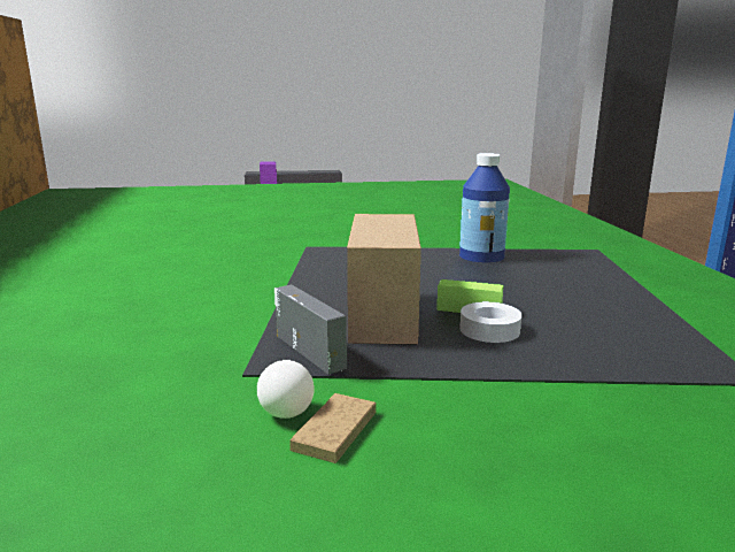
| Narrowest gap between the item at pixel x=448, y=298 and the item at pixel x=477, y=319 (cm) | 0.6 cm |
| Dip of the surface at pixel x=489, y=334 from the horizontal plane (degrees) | 90 degrees |
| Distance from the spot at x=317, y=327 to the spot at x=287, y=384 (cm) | 9.0 cm |
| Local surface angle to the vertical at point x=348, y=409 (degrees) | 90 degrees |
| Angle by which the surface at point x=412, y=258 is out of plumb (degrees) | 0 degrees |
